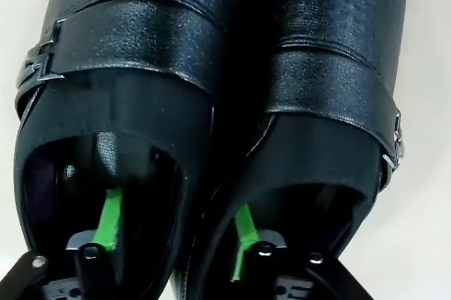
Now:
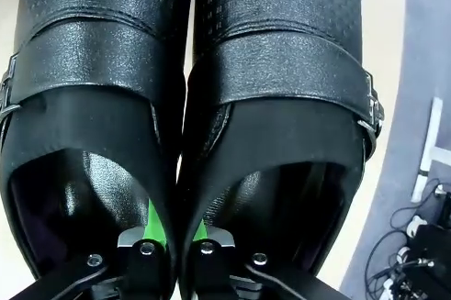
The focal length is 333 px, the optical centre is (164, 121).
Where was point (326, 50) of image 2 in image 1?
moved
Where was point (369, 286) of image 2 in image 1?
hidden
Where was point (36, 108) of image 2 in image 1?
moved
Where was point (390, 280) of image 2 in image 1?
hidden
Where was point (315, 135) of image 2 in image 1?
moved
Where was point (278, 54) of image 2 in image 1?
moved
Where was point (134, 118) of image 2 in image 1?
moved
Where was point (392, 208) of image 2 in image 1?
hidden
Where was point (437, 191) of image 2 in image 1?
out of view
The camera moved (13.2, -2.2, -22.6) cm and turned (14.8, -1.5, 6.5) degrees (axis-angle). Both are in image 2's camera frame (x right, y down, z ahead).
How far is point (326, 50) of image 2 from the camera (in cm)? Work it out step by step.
Same point in image 1: it moved, so can't triangulate
Depth ~ 10.0 cm
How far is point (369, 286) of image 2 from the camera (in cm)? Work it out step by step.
Same point in image 1: hidden, so can't triangulate
Depth ~ 121.4 cm
